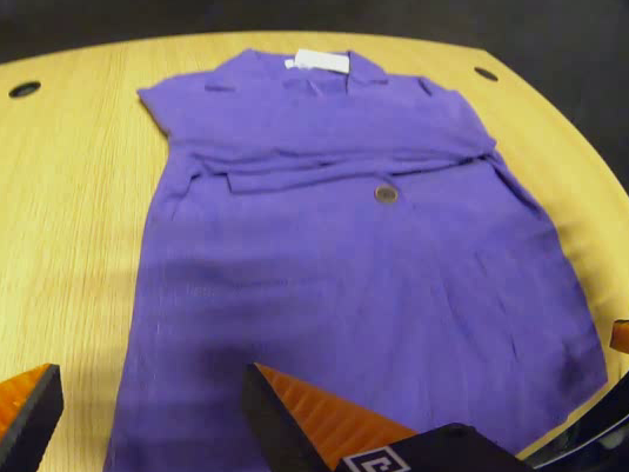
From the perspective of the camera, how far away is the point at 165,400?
20.2 centimetres

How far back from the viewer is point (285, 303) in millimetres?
265

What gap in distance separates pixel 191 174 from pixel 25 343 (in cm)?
22.0

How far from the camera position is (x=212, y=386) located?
0.22 metres

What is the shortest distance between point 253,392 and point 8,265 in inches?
9.92

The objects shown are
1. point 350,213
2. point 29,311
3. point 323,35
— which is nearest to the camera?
point 29,311

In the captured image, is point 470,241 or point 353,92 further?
point 353,92

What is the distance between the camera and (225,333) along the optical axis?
9.51 inches

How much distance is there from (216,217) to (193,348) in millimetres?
129

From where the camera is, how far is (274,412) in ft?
0.37

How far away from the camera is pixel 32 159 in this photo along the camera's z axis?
0.32 m

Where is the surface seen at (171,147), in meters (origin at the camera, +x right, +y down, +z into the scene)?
(-0.138, -0.100, 0.343)

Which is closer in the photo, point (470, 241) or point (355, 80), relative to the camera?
point (470, 241)

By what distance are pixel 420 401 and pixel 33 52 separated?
79.9 cm

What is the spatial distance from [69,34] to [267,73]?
376 mm

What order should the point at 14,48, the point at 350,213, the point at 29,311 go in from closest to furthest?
the point at 29,311 → the point at 350,213 → the point at 14,48

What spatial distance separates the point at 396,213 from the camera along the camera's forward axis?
0.34 metres

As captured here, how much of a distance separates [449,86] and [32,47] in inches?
30.10

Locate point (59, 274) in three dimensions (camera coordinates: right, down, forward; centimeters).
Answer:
(-19.5, 3.8, 24.2)

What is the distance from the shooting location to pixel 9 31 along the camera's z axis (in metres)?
0.40

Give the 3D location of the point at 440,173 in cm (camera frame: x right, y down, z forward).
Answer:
(14.4, -7.1, 39.5)

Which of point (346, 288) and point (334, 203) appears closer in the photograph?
point (346, 288)

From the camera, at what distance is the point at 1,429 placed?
6.5cm
